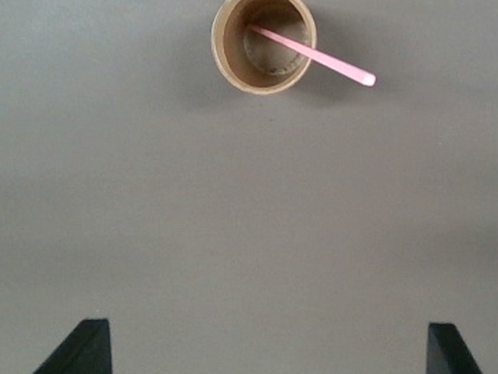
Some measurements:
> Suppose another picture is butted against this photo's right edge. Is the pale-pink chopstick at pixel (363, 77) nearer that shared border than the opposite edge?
yes
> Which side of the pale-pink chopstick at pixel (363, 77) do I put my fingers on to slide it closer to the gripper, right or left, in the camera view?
right
